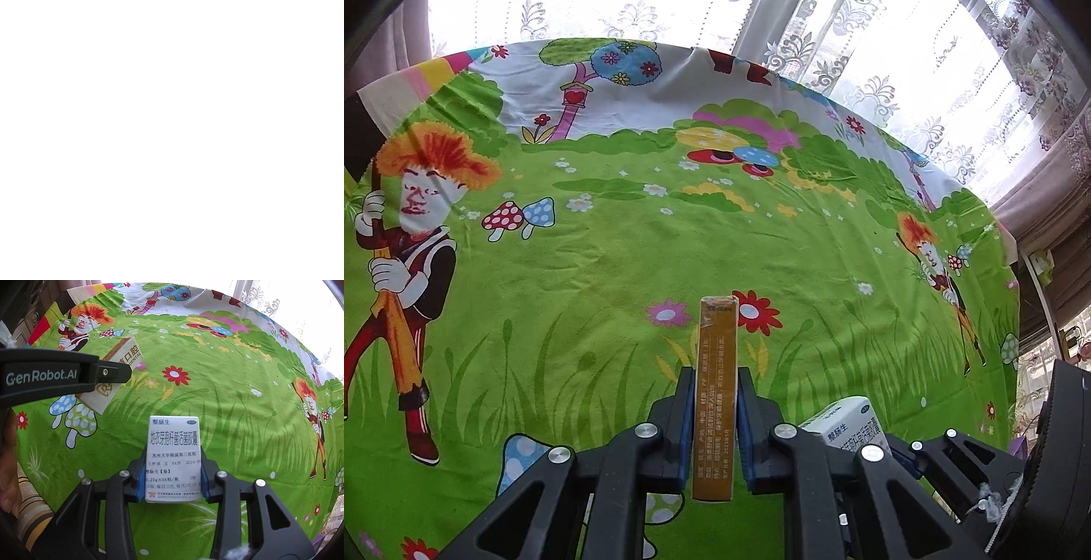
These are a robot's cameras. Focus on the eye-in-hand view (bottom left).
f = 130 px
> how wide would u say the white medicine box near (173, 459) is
Around 1.6 inches across.
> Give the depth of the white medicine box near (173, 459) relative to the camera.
Maybe 3.6 inches.
